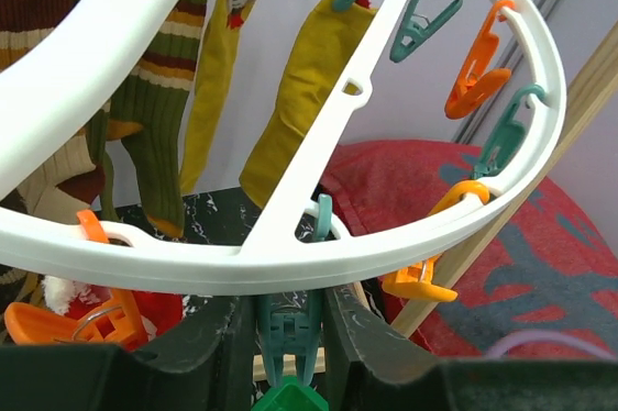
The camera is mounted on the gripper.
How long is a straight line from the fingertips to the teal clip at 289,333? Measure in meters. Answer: I'd put it at 0.022 m.
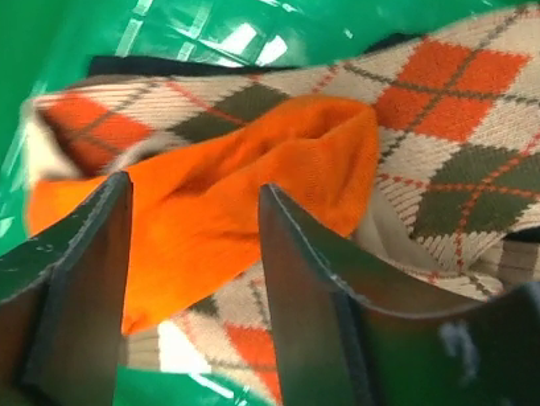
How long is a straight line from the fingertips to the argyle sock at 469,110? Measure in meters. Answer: I'd put it at 0.097 m.
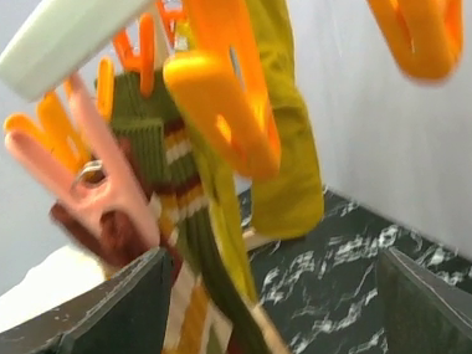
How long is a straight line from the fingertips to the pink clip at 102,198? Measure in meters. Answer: I'd put it at 0.057 m.
